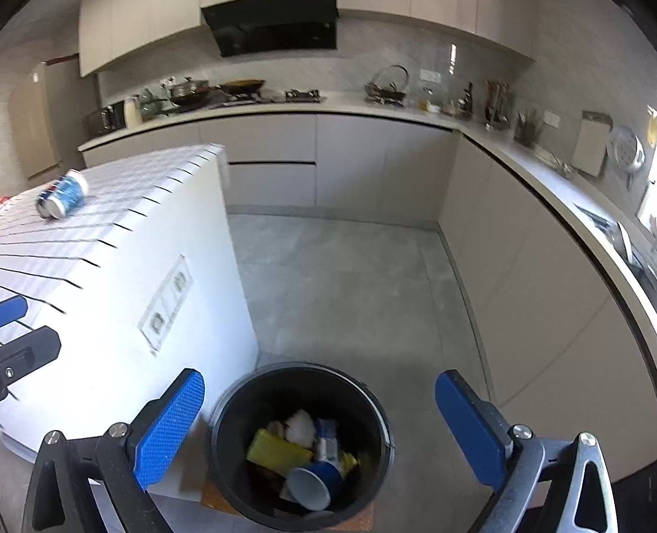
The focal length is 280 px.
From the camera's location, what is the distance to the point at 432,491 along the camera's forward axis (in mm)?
677

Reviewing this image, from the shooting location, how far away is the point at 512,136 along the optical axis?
1.476 metres

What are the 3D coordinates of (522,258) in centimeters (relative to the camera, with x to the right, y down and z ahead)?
(71.1, -4.7, 83.3)

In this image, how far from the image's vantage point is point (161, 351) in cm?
42.9

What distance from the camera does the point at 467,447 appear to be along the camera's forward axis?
0.070 metres

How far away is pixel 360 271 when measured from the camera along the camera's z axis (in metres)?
1.521

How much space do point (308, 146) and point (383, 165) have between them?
1.529ft

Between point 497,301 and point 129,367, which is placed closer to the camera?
point 129,367

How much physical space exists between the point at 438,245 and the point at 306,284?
3.090 ft

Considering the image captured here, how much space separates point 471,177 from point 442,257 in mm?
569

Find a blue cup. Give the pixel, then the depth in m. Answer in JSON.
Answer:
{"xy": [317, 482], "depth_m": 0.315}

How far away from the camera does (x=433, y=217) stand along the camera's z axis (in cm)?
179.5

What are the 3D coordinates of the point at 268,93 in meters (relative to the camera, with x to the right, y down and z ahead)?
(-0.433, -1.318, 1.744)

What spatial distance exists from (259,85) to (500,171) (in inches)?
61.36

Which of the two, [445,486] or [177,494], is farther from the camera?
[445,486]

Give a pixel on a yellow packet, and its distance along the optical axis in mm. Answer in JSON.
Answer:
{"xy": [279, 451], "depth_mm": 385}

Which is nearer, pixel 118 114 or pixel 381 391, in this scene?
pixel 381 391

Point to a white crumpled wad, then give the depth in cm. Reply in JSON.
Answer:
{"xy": [301, 424], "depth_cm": 41.4}

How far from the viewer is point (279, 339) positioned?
3.822ft

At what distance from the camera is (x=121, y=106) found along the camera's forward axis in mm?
1447
